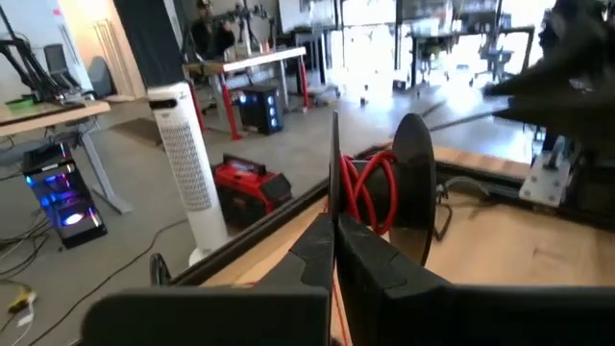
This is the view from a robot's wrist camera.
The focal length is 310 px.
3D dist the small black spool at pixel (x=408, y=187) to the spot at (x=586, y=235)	0.47 m
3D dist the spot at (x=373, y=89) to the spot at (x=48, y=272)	4.62 m
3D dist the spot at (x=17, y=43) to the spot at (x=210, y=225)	1.88 m
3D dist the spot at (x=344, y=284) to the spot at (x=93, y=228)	2.53 m
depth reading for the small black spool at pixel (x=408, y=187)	0.12 m
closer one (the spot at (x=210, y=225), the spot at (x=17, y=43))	The spot at (x=210, y=225)
